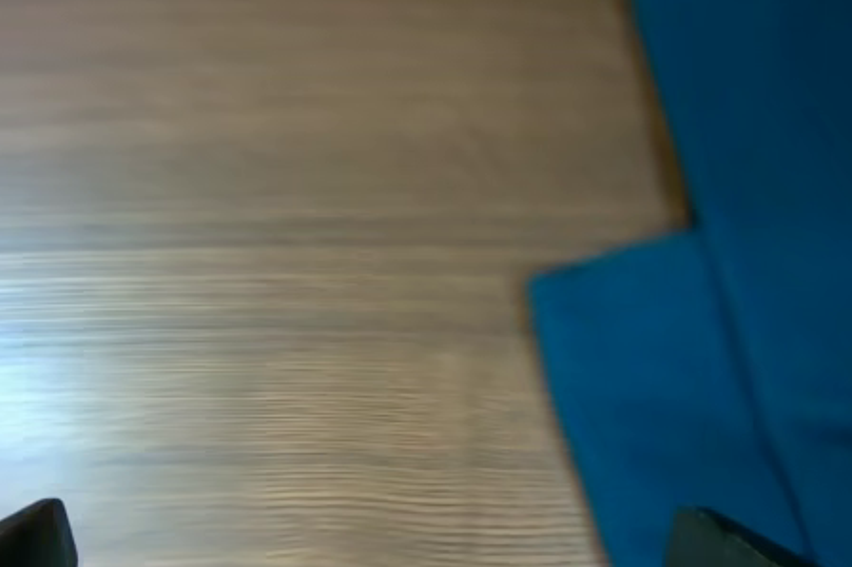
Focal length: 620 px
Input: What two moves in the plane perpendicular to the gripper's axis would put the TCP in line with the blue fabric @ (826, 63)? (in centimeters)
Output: The gripper should go 20 centimeters right and 6 centimeters up.
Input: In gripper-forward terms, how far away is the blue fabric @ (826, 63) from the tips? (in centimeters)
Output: Around 22 centimeters to go.
